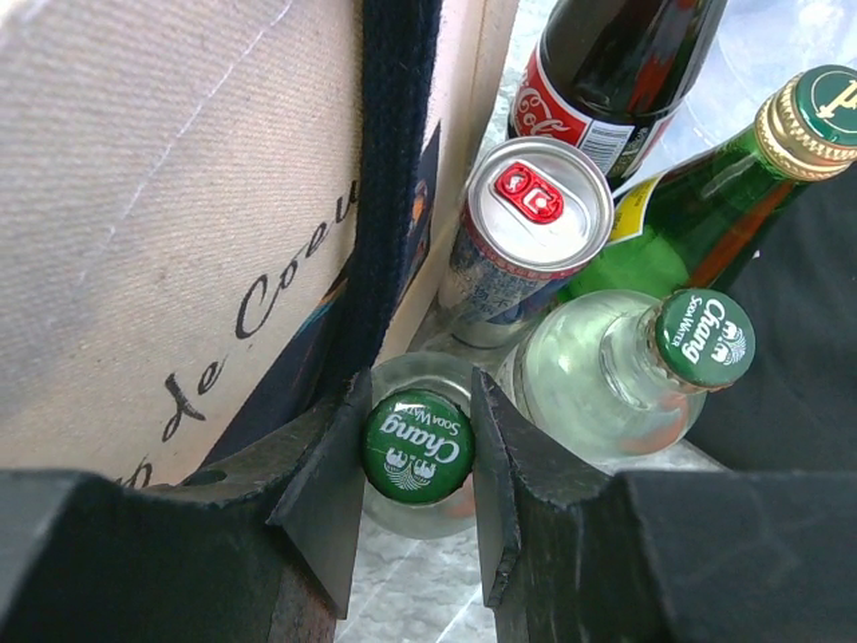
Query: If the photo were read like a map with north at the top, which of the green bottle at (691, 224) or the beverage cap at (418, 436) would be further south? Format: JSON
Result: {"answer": "the beverage cap"}
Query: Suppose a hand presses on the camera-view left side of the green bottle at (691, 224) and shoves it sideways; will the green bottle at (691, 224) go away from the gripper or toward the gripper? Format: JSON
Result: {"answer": "away from the gripper"}
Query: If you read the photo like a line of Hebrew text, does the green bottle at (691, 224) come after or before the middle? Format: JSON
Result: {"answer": "before"}
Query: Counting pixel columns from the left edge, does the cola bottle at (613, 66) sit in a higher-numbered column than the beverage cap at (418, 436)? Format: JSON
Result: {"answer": "yes"}
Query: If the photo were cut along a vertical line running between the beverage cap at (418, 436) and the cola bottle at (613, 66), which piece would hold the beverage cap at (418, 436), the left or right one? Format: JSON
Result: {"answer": "left"}
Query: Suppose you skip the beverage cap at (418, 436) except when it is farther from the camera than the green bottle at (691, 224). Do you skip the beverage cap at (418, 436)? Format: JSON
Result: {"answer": "yes"}
